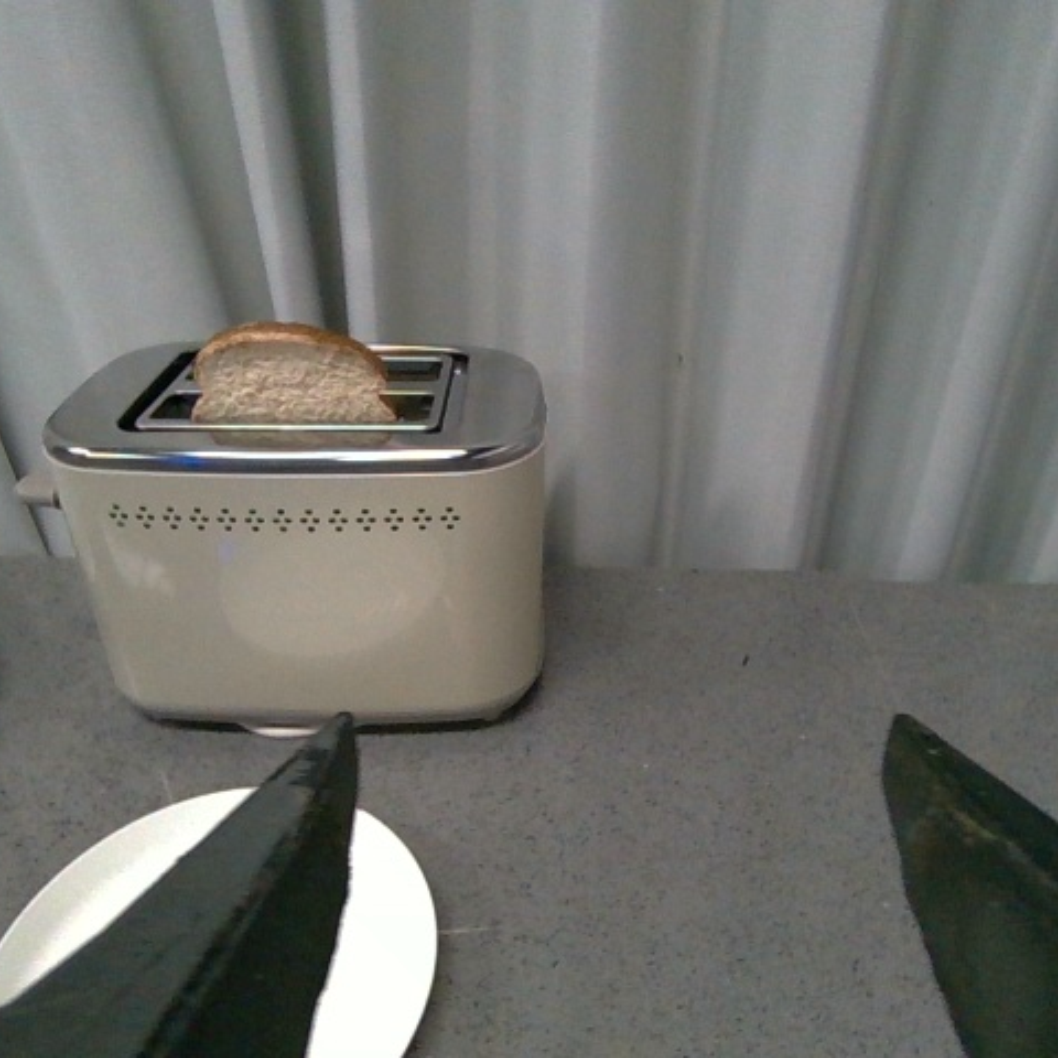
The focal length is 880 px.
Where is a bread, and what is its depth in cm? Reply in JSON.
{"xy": [263, 373], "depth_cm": 42.7}
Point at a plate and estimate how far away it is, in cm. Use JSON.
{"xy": [386, 946], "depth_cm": 38.5}
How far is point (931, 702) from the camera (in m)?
0.54
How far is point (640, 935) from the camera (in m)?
0.40
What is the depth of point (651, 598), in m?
0.63
